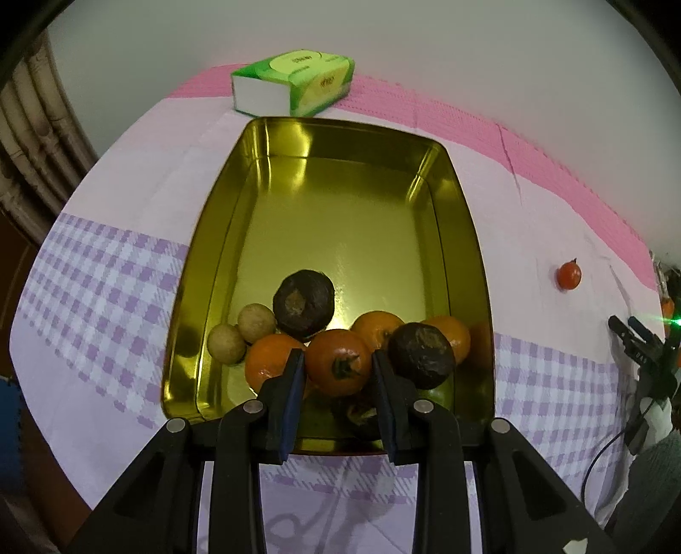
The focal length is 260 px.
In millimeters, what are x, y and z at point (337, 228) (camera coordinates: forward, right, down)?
(203, -1, -49)

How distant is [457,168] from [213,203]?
0.262 m

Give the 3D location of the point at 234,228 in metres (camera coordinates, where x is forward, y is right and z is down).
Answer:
(0.188, -0.081, -0.047)

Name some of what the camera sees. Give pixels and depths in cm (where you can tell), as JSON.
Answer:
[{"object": "gold tin tray", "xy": [462, 238], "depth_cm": 17.5}, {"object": "green tissue pack", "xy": [293, 83], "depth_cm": 20.2}, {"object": "small red-orange fruit", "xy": [569, 275]}, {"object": "orange persimmon", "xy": [338, 367], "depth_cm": 10.4}]

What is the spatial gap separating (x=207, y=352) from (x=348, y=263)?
0.385 feet

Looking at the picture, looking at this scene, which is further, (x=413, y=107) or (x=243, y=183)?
(x=413, y=107)

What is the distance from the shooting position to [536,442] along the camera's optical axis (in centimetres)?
15.2

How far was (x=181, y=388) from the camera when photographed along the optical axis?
118 mm

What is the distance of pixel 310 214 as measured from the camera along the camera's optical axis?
8.06 inches

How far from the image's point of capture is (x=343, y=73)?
25.2cm

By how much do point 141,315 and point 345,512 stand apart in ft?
0.652

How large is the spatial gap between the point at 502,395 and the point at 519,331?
6.0 centimetres

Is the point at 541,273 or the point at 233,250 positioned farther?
the point at 541,273

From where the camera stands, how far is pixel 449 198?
0.636ft

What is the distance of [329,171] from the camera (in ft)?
0.741

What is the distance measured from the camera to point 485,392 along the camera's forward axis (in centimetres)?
12.6

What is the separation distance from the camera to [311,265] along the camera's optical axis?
188 mm

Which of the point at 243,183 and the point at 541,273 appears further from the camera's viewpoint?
the point at 541,273
